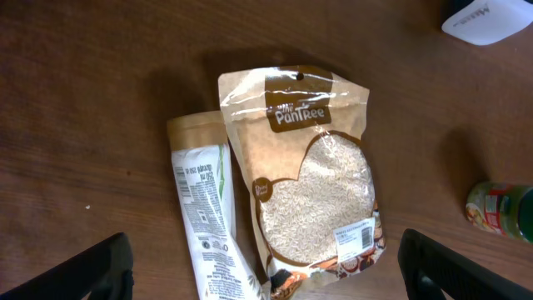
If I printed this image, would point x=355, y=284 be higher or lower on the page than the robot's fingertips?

lower

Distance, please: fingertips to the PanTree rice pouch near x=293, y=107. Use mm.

around 196 millimetres

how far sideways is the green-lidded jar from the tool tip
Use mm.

283 millimetres right

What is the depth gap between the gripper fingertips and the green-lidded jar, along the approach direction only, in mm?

around 194 millimetres

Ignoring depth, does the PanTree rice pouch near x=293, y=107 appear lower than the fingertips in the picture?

no

